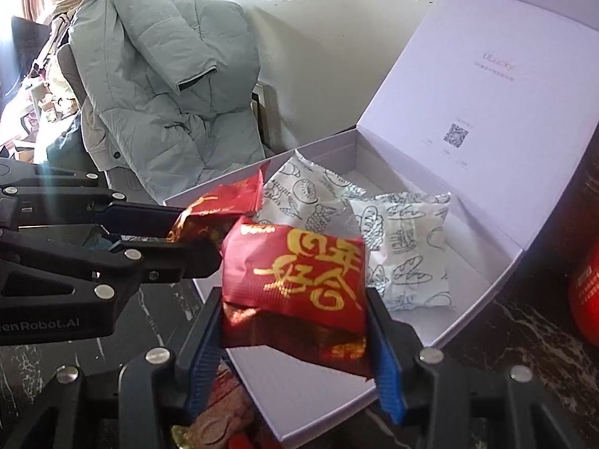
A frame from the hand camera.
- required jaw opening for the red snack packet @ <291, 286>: 49 mm
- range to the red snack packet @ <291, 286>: 95 mm
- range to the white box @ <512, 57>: 221 mm
